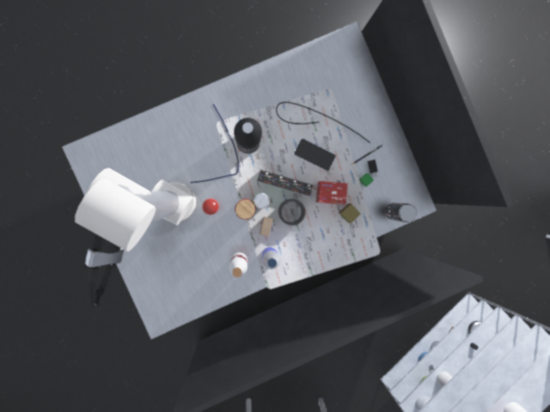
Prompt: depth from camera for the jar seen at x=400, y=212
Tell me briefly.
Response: Depth: 1.40 meters.

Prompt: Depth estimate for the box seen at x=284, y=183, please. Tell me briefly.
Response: Looks like 1.48 meters.

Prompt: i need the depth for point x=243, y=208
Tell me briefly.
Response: Approximately 1.38 meters.

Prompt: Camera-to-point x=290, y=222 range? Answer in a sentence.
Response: That's 1.48 meters.

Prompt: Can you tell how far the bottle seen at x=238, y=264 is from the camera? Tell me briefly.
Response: Maybe 1.34 meters.

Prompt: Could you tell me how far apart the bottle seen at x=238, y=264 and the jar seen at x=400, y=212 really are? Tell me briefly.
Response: Best guess: 0.57 meters.

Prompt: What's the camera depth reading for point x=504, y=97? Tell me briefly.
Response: 2.21 meters or so.

